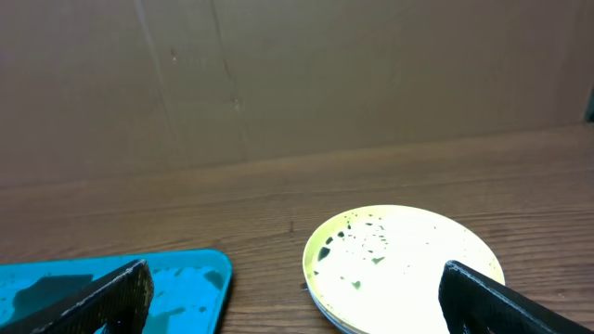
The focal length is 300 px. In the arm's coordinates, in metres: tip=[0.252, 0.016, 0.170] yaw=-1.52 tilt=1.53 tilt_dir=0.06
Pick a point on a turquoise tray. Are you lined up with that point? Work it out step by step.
Turquoise tray: pixel (190, 273)
Spot straight below the gripper: below the image
Error right in the image ≈ -0.156 m
Error up in the image ≈ 0.195 m
Image right, in the arm's axes = (cos(yaw), sin(yaw)) = (cos(-1.52), sin(-1.52)) = (0.051, -0.999)
Image up, in the arm's axes = (-sin(yaw), cos(yaw)) = (0.999, 0.051)
Move = error right * image right + error up * image up = -0.156 * (0.051, -0.999) + 0.195 * (0.999, 0.051) = (0.187, 0.166) m
New position = tip + move = (0.252, 0.016) + (0.187, 0.166) = (0.439, 0.182) m
Distance to move = sqrt(0.187^2 + 0.166^2) = 0.250 m
Lined up (within 0.02 m)? 0.250 >= 0.02, so no
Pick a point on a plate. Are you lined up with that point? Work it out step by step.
Plate: pixel (380, 249)
Spot straight below the gripper: below the image
Error right in the image ≈ 0.070 m
Error up in the image ≈ 0.192 m
Image right, in the arm's axes = (cos(yaw), sin(yaw)) = (cos(-1.52), sin(-1.52)) = (0.051, -0.999)
Image up, in the arm's axes = (-sin(yaw), cos(yaw)) = (0.999, 0.051)
Move = error right * image right + error up * image up = 0.070 * (0.051, -0.999) + 0.192 * (0.999, 0.051) = (0.195, -0.060) m
New position = tip + move = (0.252, 0.016) + (0.195, -0.060) = (0.447, -0.044) m
Distance to move = sqrt(0.195^2 + (-0.060)^2) = 0.204 m
Lined up (within 0.02 m)? 0.204 >= 0.02, so no
